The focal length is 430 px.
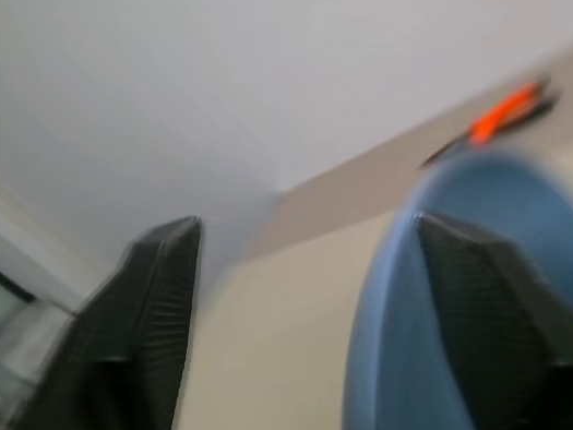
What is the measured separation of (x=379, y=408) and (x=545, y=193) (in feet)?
0.414

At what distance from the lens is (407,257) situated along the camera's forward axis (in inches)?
4.11

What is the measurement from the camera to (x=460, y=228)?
8.8cm

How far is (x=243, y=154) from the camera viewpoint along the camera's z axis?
0.854 metres

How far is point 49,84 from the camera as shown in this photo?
0.876 m

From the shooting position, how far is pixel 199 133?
851 millimetres

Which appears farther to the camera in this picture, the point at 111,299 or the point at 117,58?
the point at 117,58

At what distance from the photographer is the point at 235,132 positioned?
82.3cm

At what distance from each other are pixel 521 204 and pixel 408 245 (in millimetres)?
79

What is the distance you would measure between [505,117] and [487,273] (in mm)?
487

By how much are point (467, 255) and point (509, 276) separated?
0.033 feet

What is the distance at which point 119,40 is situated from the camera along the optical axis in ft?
2.536

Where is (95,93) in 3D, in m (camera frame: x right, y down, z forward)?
(-0.392, -0.250, 0.858)

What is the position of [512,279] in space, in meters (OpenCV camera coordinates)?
(0.036, 0.010, 0.070)

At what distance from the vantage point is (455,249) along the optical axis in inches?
3.34

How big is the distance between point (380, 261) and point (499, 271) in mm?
33

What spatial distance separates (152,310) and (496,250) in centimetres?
5.9

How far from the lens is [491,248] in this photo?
77mm

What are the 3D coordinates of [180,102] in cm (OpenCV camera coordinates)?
(-20.3, -21.7, 81.3)
